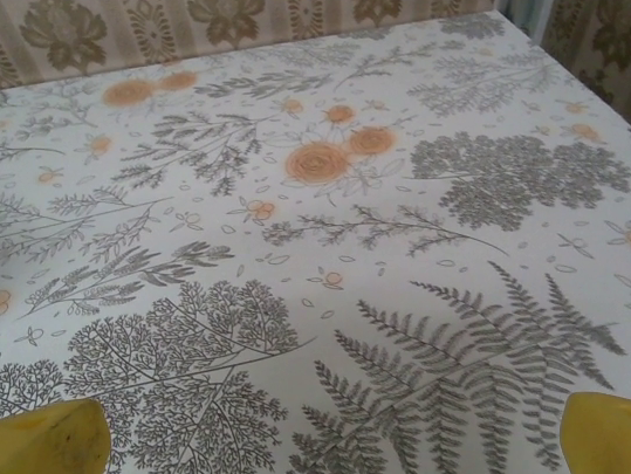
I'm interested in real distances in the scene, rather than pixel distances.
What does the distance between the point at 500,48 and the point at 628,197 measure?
185 mm

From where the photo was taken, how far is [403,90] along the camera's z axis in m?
0.347

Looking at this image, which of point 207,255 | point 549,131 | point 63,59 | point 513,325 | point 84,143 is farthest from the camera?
point 63,59

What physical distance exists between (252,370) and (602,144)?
0.260m

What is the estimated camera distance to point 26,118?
0.355m

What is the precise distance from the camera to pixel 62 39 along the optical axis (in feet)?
1.334

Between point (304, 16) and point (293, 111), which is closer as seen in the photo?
point (293, 111)

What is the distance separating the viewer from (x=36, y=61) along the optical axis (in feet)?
1.361

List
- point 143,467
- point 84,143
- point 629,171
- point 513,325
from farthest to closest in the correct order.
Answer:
point 84,143 → point 629,171 → point 513,325 → point 143,467

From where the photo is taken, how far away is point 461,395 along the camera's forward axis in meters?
0.190

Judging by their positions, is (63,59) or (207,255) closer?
(207,255)

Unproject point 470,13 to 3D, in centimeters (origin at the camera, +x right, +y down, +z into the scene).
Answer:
(16.0, -23.1, 46.7)

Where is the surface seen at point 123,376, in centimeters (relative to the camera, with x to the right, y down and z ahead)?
(-8.7, 6.3, 20.7)

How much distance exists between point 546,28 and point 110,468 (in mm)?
506

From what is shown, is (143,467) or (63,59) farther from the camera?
(63,59)

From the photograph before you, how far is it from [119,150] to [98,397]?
182mm

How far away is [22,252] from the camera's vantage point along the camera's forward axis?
26.3 centimetres

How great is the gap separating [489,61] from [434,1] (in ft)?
0.412

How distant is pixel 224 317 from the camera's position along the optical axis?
0.224m

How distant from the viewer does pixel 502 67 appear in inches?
14.20

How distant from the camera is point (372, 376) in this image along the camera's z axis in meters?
0.198

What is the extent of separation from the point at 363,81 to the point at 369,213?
0.145m

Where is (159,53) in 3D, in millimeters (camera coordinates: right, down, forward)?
(-146, -172, 433)
